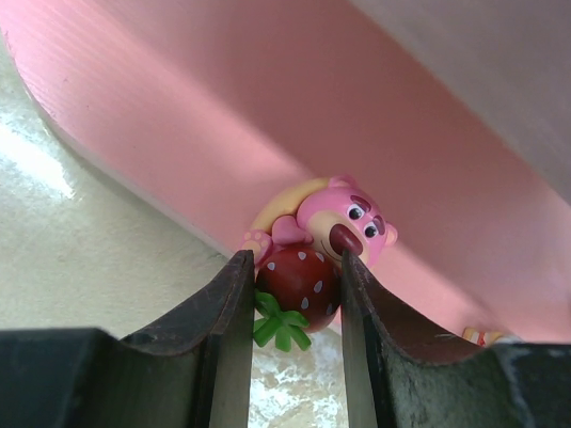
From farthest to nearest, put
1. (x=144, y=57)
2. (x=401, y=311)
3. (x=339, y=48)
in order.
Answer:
1. (x=339, y=48)
2. (x=144, y=57)
3. (x=401, y=311)

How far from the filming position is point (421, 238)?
221mm

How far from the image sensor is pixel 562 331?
250mm

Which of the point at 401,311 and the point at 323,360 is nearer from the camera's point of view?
the point at 401,311

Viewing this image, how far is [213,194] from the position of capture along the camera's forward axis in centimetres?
18.5

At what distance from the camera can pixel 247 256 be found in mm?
135

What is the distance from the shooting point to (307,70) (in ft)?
0.693

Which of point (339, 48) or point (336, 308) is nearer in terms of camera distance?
point (336, 308)

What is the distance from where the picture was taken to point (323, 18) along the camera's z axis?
220 mm

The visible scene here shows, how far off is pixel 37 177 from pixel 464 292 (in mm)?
219

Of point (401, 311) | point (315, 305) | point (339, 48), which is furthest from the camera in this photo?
point (339, 48)

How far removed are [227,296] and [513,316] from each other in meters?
0.204

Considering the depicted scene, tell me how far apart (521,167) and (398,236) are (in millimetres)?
109

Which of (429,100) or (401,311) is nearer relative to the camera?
(401,311)

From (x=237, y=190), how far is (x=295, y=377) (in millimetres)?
101

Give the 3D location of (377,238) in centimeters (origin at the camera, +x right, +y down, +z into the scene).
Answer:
(3.4, 0.9, 15.3)

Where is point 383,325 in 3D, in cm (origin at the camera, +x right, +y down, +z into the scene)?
(1.9, 2.2, 8.2)

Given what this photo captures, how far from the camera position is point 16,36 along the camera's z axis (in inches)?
6.55

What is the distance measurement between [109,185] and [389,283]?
142 mm

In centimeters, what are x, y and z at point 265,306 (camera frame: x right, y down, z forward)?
(-0.6, 2.9, 13.1)

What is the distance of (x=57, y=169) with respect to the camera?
189mm

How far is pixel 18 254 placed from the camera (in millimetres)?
180

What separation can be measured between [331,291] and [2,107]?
0.163m
